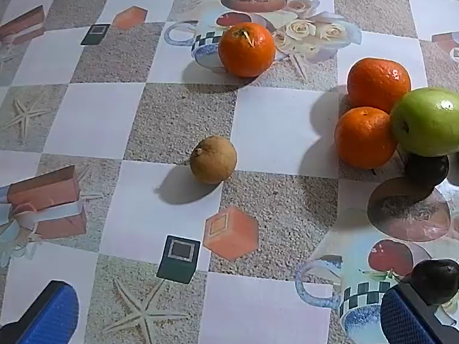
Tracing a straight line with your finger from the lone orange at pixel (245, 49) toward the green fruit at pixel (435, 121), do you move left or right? right
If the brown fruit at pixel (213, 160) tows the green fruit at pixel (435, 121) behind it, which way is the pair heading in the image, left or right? left
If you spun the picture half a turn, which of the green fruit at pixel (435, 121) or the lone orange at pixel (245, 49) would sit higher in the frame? the green fruit
